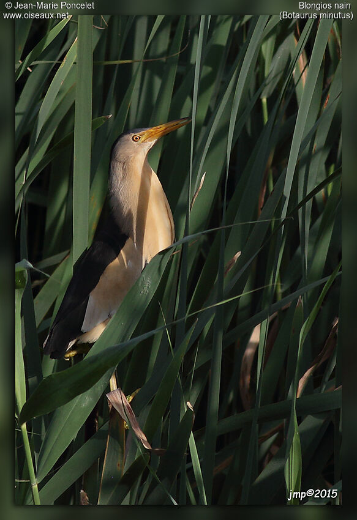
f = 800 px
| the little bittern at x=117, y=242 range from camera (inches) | 34.9 |
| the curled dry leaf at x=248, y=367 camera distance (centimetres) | 87.3 |
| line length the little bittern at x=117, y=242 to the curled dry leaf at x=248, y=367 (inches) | 7.8 |
